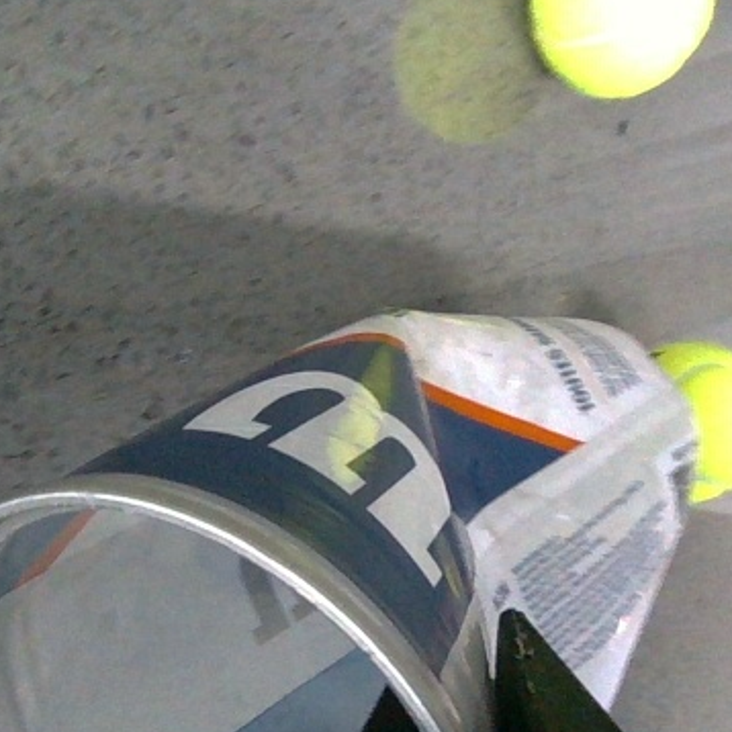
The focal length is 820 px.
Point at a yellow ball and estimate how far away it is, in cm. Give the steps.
Location: (614, 33)
Edge pixels: (534, 35), (704, 35)
Size in pixels = 704 - 534 = 170 px
Physical size ≈ 6.3 cm
Depth = focal length · physical size / size in pixels = 820 · 6.3 / 170 = 30.4 cm
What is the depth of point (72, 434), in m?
0.15
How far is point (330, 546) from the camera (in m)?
0.08
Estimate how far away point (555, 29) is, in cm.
30.3
